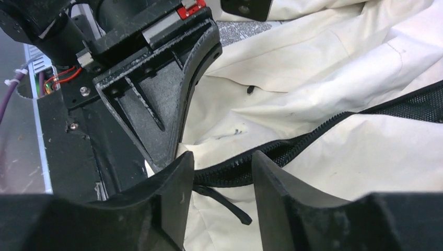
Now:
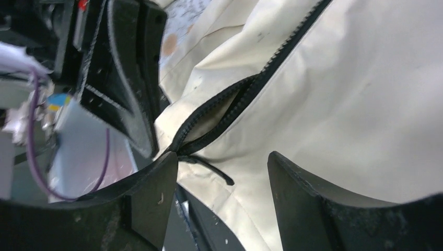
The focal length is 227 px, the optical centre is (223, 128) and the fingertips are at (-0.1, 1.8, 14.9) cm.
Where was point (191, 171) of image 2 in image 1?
[193, 201]
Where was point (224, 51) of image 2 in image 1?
[261, 111]
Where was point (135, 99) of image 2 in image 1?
[175, 115]
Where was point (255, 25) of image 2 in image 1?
[293, 106]
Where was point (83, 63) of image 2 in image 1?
[138, 55]
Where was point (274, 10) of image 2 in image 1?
[309, 104]
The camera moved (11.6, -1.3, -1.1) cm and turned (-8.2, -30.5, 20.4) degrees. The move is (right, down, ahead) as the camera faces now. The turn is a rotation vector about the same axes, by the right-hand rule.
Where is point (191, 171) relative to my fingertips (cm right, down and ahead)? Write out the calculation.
Match in image 1: (193, 201)
Lens distortion: small
Without the rotation = (193, 201) rotated by (8.2, 30.5, -20.4) degrees = (340, 155)
Shift in x = 340 - 191 = 149 px
Pixels from centre = 340 - 223 = 117 px
Depth = (focal length * move right - pixels from centre * move ahead) / shift = (227 * 11.6 - 117 * (-1.1)) / 149 = (2633.2 - (-128.7)) / 149 = 2761.9 / 149 = 18.5 cm
Right of the camera = (x - centre x) * depth / focal length = (191 - 223) * 18.5 / 227 = -2.6 cm
Down from the camera = (y - centre y) * depth / focal length = (171 - 128) * 18.5 / 227 = 3.5 cm
From the fingertips = (right, down, depth) - fingertips = (-2.6, 3.5, 18.5) - (-0.1, 1.8, 14.9) = (-2.5, 1.7, 3.6) cm
Between the fingers? no
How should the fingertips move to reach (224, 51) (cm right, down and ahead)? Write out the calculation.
Match in image 1: (261, 111)
Lens distortion: small
Without the rotation = (261, 111) rotated by (8.2, 30.5, -20.4) degrees = (395, 26)
Shift in x = 395 - 224 = 171 px
Pixels from centre = 395 - 223 = 172 px
Depth = (focal length * move right - pixels from centre * move ahead) / shift = (227 * 11.6 - 172 * (-1.1)) / 171 = (2633.2 - (-189.2)) / 171 = 2822.4 / 171 = 16.5 cm
Right of the camera = (x - centre x) * depth / focal length = (224 - 223) * 16.5 / 227 = 0.1 cm
Down from the camera = (y - centre y) * depth / focal length = (51 - 128) * 16.5 / 227 = -5.6 cm
From the fingertips = (right, down, depth) - fingertips = (0.1, -5.6, 16.5) - (-0.1, 1.8, 14.9) = (0.2, -7.4, 1.6) cm
Between the fingers? no
